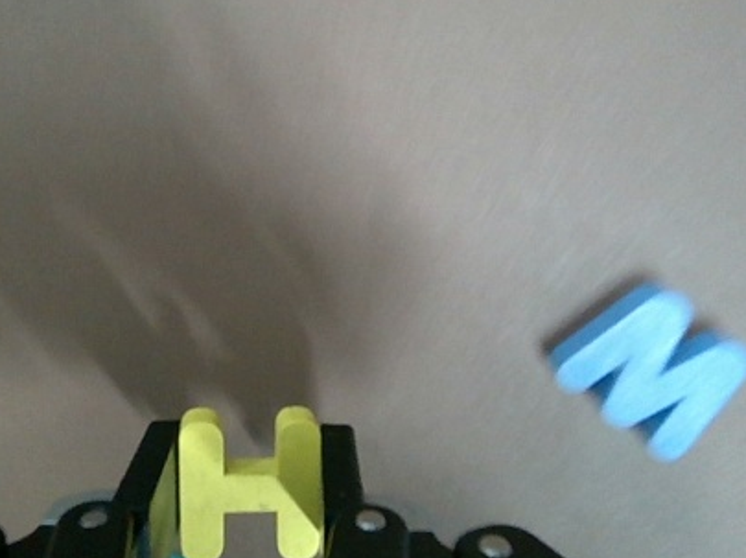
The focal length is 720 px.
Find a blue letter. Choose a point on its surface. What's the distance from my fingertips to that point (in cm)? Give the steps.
Where the fingertips would meet: pixel (250, 487), depth: about 16.4 cm
Blue letter: pixel (671, 380), depth: about 16.2 cm
Forward = object depth - fingertip depth = 16.2 - 16.4 = -0.2 cm
Right of the fingertips: about 9.6 cm
Down from the fingertips: about -2.5 cm
Total distance = sqrt(forward^2 + right^2 + down^2) = sqrt((-0.2)^2 + 9.6^2 + (-2.5)^2) = 9.9 cm
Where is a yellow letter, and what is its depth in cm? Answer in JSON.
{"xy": [218, 485], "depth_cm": 14.0}
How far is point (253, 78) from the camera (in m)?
0.155
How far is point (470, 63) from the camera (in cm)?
15.2
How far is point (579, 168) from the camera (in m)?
0.156
